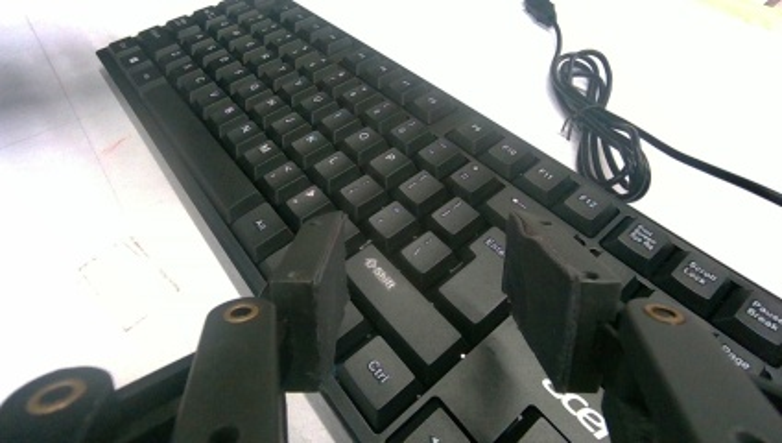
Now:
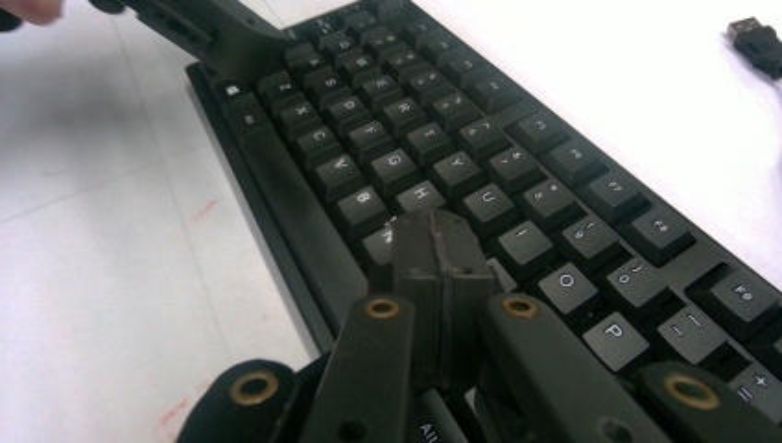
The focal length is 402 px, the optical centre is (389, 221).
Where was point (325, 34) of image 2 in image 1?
[210, 18]
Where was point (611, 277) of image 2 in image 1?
[400, 133]
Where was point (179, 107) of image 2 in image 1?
[93, 84]
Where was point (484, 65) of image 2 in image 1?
[329, 27]
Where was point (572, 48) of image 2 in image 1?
[409, 19]
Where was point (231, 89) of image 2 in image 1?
[132, 59]
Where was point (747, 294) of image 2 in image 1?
[487, 131]
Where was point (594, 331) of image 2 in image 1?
[384, 161]
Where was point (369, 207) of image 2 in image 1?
[235, 115]
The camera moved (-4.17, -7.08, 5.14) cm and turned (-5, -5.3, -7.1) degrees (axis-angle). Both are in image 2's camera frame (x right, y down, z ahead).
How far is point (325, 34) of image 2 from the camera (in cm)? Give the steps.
Same point in image 1: (210, 18)
Lens distortion: small
With the camera's turn undone = (210, 18) rotated by (5, 5.3, 7.1) degrees = (274, -39)
Parallax in y = -39 - 34 = -73 px
Pixels from centre = -39 - 221 = -260 px
Depth = (focal length · move down - pixels from centre · move ahead) / parallax = (402 · (-7.08) - (-260) · 5.14) / (-73) = (-2846.16 - (-1336.4)) / (-73) = -1509.76 / (-73) = 20.7 cm
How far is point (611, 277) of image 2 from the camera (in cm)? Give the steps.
Same point in image 1: (400, 133)
Lens distortion: small
With the camera's turn undone = (400, 133) rotated by (5, 5.3, 7.1) degrees = (451, 99)
Parallax in y = 99 - 277 = -178 px
Pixels from centre = 99 - 221 = -122 px
Depth = (focal length · move down - pixels from centre · move ahead) / parallax = (402 · (-7.08) - (-122) · 5.14) / (-178) = (-2846.16 - (-627.08)) / (-178) = -2219.08 / (-178) = 12.5 cm
